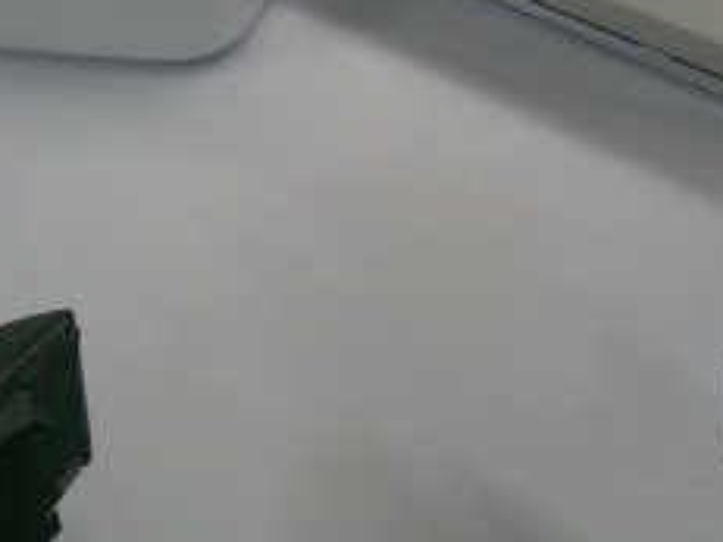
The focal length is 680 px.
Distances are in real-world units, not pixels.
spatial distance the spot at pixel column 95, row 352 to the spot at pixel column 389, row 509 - 76 millimeters.
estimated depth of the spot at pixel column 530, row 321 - 161 millimeters.
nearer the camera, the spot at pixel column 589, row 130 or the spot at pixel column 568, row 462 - The spot at pixel column 568, row 462.
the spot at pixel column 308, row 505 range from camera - 135 millimeters.
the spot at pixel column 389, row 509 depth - 134 millimeters.
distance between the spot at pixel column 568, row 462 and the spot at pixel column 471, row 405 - 23 millimeters.
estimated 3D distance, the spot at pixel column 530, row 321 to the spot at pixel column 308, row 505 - 67 millimeters.
